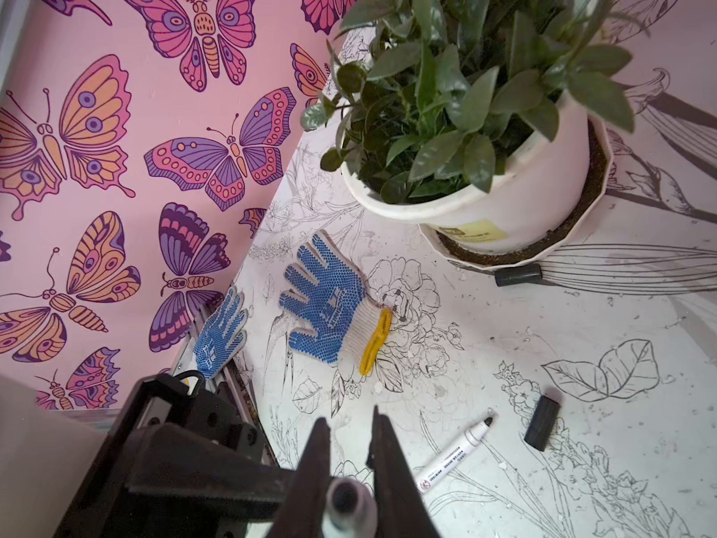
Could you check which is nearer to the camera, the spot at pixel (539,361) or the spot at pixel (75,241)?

the spot at pixel (539,361)

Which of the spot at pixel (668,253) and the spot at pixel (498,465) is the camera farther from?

the spot at pixel (498,465)

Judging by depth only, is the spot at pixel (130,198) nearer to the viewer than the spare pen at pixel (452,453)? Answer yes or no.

no

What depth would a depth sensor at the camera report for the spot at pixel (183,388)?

14.9 centimetres

